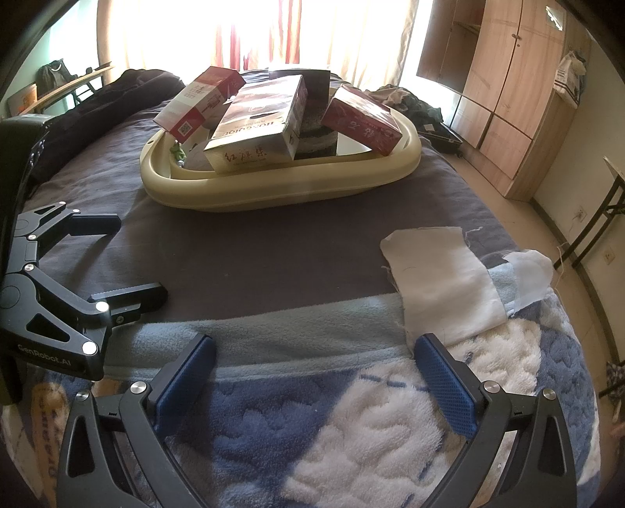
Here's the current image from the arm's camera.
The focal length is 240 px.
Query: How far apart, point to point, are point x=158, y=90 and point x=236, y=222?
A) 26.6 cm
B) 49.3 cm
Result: B) 49.3 cm
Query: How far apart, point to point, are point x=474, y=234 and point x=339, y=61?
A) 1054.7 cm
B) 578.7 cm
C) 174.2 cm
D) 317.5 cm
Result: C) 174.2 cm
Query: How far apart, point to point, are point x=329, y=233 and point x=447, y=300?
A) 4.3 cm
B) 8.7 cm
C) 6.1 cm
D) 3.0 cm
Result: B) 8.7 cm
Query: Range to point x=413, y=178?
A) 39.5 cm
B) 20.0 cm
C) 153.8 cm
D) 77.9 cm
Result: B) 20.0 cm
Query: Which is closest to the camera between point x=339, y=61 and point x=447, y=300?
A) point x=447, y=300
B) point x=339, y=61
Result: A) point x=447, y=300
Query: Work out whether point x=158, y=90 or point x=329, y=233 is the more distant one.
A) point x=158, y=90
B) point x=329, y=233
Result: A) point x=158, y=90
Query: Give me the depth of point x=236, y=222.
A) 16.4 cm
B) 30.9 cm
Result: A) 16.4 cm
